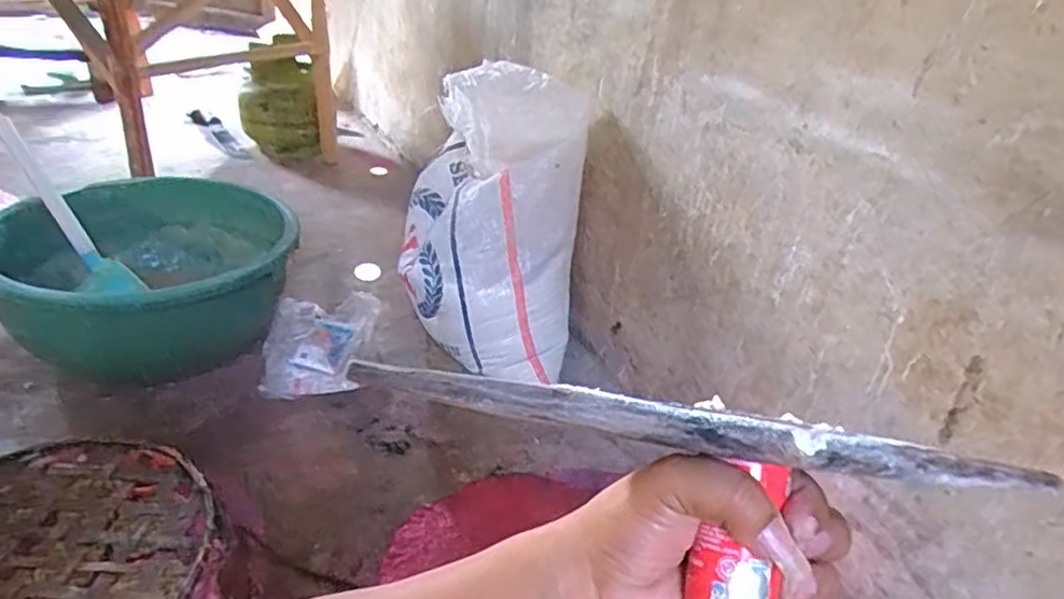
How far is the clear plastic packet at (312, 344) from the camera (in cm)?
113.7
